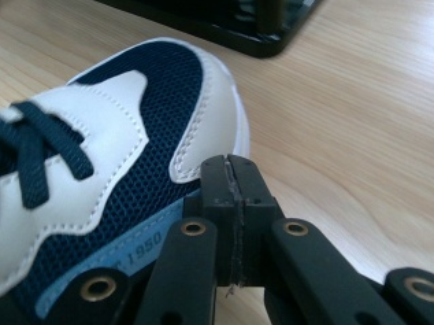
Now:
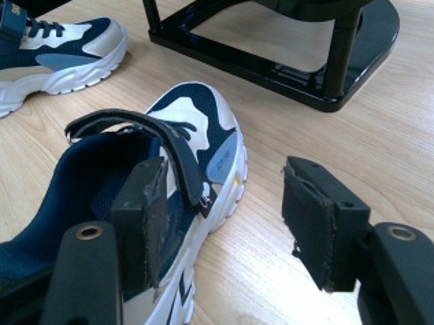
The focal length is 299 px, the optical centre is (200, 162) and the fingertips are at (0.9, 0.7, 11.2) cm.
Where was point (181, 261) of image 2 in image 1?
out of view
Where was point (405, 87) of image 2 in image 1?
[380, 7]
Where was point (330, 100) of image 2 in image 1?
[268, 39]
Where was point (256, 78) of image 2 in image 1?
[162, 16]
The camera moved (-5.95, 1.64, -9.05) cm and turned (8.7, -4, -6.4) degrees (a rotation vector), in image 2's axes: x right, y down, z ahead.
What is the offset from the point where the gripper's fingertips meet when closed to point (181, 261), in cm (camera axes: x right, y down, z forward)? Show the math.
Same point in image 1: out of view, so can't triangulate
Depth ≈ 15.9 cm
Right of the camera = (x - centre x) * depth / focal length = (181 - 200) * 15.9 / 299 = -1.0 cm
Down from the camera = (y - centre y) * depth / focal length = (261 - 162) * 15.9 / 299 = 5.3 cm
From the fingertips = (right, down, depth) - fingertips = (-1.0, 5.3, 15.9) - (0.9, 0.7, 11.2) = (-1.9, 4.6, 4.7) cm
If I closed now, would that point be between the fingertips? no
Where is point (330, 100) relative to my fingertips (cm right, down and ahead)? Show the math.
Same point in image 1: (268, 39)
Lens distortion: small
Corrected for the turn = (268, 39) rotated by (-8.7, 4, 6.4) degrees = (297, 97)
Disparity in x = 297 - 330 = -33 px
Pixels from centre = 297 - 200 = 97 px
Depth = (focal length * move right - pixels from centre * move ahead) / disparity = (299 * (-5.95) - 97 * (-9.05)) / (-33) = (-1779.05 - (-877.85)) / (-33) = -901.2 / (-33) = 27.3 cm
Right of the camera = (x - centre x) * depth / focal length = (330 - 200) * 27.3 / 299 = 11.9 cm
Down from the camera = (y - centre y) * depth / focal length = (100 - 162) * 27.3 / 299 = -5.7 cm
From the fingertips = (right, down, depth) - fingertips = (11.9, -5.7, 27.3) - (0.9, 0.7, 11.2) = (11.0, -6.4, 16.1) cm
If I closed now, would that point be between the fingertips? no
